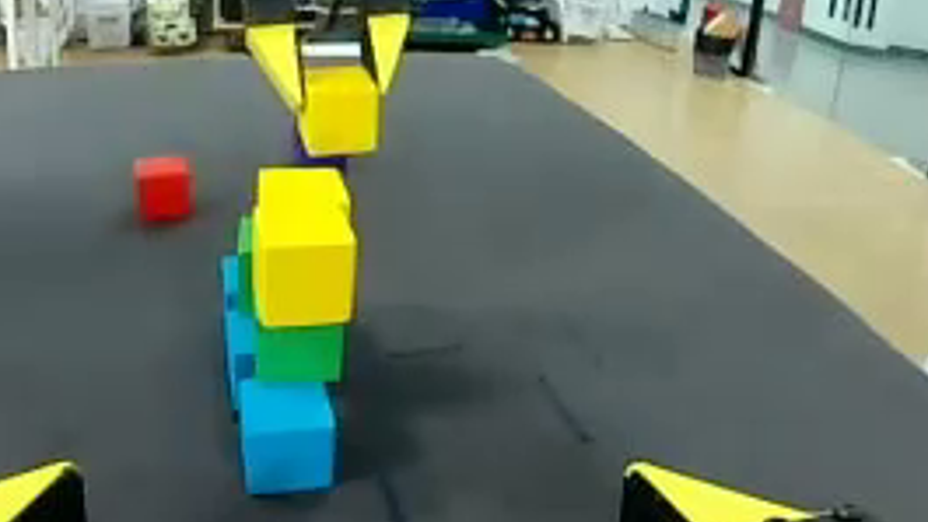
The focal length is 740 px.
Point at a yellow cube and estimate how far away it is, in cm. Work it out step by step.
Position in the image: (337, 92)
Edge pixels: (339, 68), (339, 155)
Apparent span = 155 − 68 = 87 px
Physical span ≈ 3.8 cm
Depth = focal length × physical span ÷ apparent span = 740 × 3.8 ÷ 87 = 32.3 cm
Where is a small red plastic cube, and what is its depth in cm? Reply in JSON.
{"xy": [166, 180], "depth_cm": 42.1}
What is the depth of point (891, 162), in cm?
292.6
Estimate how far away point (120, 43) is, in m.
3.923
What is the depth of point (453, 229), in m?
0.437
